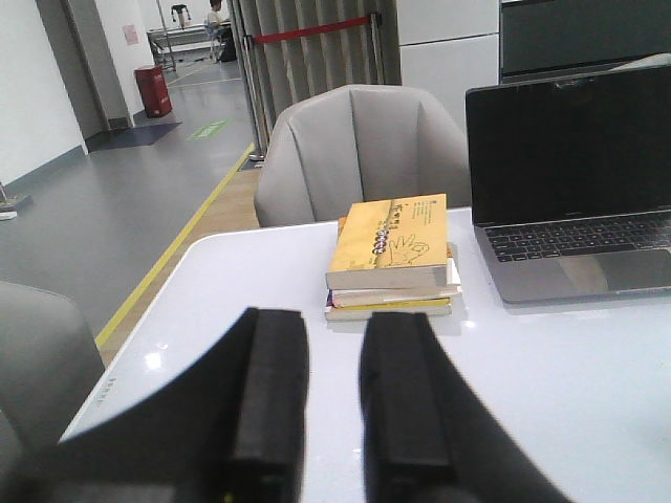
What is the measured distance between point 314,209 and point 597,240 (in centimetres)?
61.3

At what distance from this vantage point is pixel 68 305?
0.77 m

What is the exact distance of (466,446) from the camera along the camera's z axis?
0.07 m

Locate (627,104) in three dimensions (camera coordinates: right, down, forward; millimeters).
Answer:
(410, -175, 731)

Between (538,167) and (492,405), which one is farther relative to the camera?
(538,167)

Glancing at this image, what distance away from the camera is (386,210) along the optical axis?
2.510 ft

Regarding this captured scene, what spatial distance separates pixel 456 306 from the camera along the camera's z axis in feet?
2.08

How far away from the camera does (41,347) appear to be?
72.4 centimetres

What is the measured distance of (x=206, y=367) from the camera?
89mm

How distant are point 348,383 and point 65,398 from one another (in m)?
0.45

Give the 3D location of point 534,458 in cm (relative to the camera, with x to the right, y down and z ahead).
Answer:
(16.3, 19.0, 42.8)

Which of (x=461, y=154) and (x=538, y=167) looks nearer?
(x=538, y=167)

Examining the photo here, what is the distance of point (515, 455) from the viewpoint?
0.234 ft

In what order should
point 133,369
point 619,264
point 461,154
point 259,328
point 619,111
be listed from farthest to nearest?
1. point 461,154
2. point 619,111
3. point 619,264
4. point 133,369
5. point 259,328

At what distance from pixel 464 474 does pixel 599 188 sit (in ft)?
2.62

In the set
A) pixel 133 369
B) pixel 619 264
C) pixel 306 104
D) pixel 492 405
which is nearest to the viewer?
pixel 492 405

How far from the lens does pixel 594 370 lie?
19.90 inches

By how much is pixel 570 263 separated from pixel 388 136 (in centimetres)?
56.7

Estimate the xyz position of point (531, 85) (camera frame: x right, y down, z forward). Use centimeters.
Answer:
(27.6, -20.3, 73.5)

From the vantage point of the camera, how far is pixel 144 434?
0.07 meters

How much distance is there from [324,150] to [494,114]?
1.562 feet

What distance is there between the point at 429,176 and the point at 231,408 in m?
1.07

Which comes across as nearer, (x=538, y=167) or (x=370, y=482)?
(x=370, y=482)
